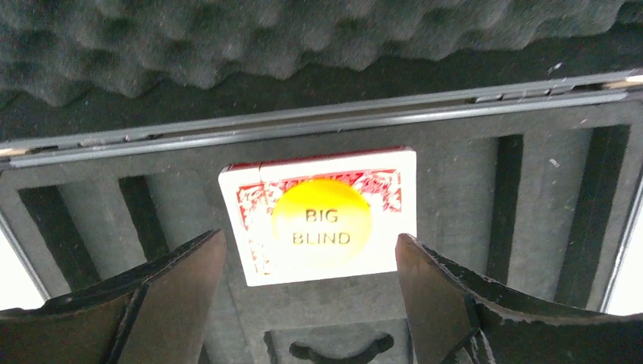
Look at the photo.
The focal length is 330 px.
### Work out how far pixel (325, 257) is from the camera's viewpoint.
[a] 168 millimeters
[b] 90 millimeters
a

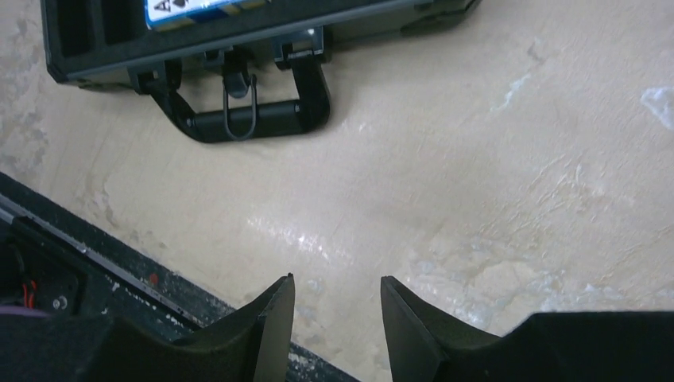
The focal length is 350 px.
### Work out how far pixel (527, 278) is from the camera's viewpoint.
[a] 137 millimeters
[b] 220 millimeters
[c] 86 millimeters
[d] 54 millimeters
b

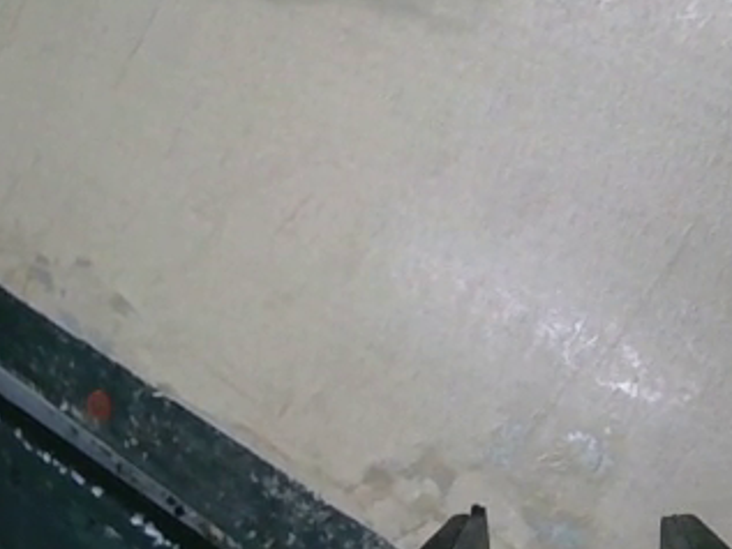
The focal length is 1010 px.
### Work out how far pixel (730, 326) is from the camera's viewpoint.
[a] 146 millimeters
[b] 211 millimeters
b

